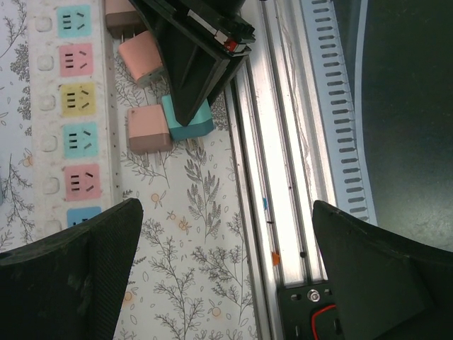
what's the side-to-side gap from the fingers to the rail at [284, 142]
Measure in mm. A rough figure will do. right 64
What's the along-axis gap between the gripper tips and the rail at [284, 142], in mm? A rough figure will do. Digits only. 141
